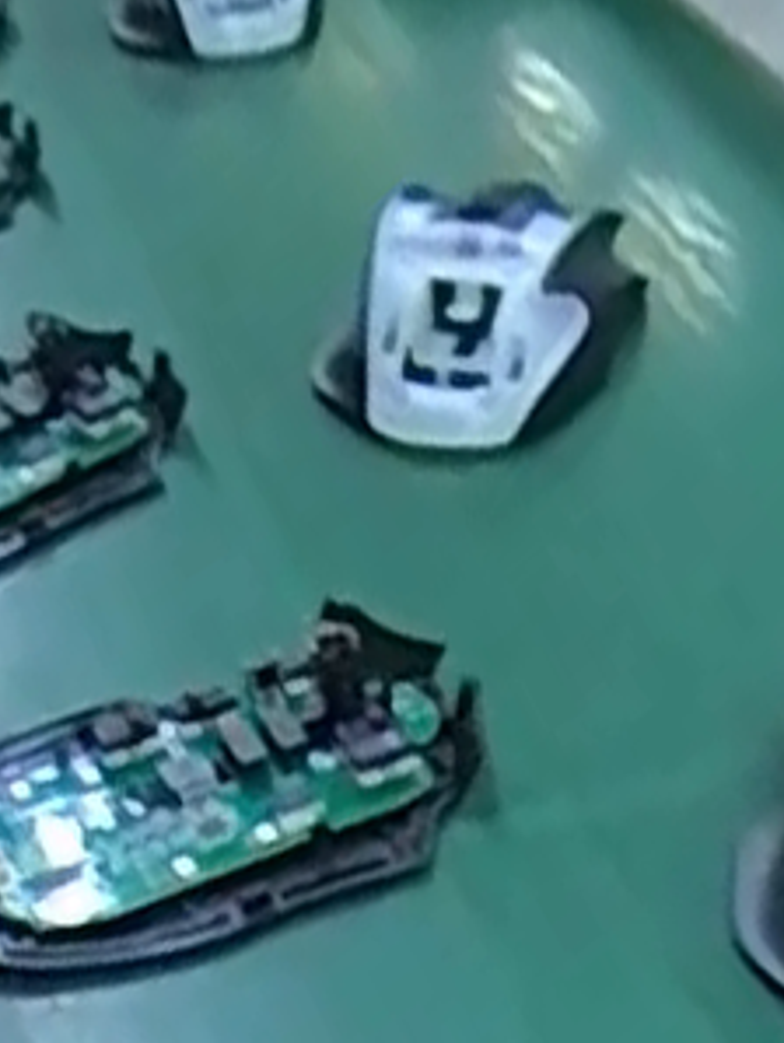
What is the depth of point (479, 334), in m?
0.57
